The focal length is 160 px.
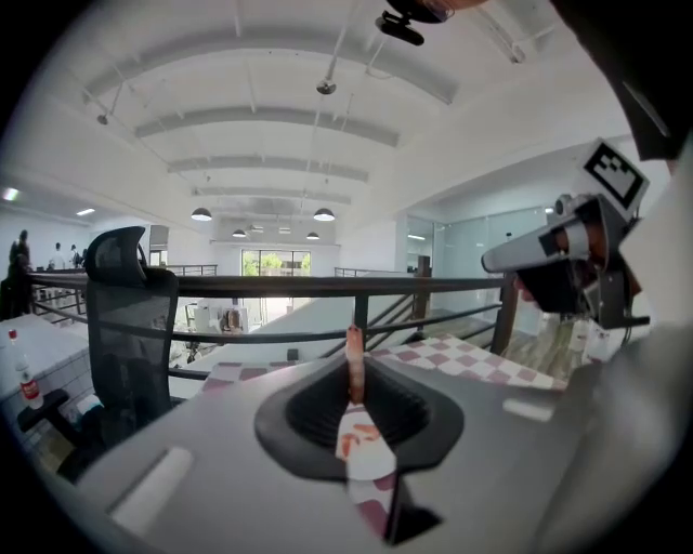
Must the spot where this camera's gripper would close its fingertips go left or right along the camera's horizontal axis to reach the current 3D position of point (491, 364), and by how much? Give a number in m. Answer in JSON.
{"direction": "right", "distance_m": 0.500}

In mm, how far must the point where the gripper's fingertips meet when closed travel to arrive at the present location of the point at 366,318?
572

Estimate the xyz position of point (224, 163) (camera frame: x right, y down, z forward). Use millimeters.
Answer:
(-2972, -2680, 2843)

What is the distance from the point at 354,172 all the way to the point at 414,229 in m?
2.21

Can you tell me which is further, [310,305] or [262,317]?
[262,317]

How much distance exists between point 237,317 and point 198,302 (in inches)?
68.66

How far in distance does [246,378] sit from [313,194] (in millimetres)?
5449

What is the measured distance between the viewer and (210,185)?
364.3 cm

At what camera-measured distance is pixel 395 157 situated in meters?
2.98

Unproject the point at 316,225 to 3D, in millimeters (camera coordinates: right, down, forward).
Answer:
(-1252, -1917, 5889)

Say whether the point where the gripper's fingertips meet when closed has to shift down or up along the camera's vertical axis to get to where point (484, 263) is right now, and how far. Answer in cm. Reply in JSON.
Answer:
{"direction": "up", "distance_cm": 6.7}

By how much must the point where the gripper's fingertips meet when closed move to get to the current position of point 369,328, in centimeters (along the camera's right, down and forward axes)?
(7.7, 17.3, 58.2)

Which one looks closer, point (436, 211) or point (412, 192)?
point (412, 192)

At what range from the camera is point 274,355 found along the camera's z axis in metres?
1.79

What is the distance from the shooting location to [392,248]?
3566 millimetres

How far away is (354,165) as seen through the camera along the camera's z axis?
3.68 m

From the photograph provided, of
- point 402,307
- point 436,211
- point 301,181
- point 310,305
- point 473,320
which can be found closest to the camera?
point 310,305

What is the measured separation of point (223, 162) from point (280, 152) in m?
1.45

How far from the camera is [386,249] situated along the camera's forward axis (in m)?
3.81

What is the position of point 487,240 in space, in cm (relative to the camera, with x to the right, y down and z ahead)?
(300.6, -79.0, 291.7)

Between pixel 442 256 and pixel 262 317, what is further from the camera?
pixel 262 317

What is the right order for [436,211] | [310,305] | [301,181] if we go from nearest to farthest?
1. [310,305]
2. [436,211]
3. [301,181]

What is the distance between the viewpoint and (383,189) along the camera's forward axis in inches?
139.15

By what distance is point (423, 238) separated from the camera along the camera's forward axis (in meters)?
4.21

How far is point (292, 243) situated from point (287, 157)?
2.93m

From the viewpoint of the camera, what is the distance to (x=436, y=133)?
1888 millimetres

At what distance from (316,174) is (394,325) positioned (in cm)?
437.5
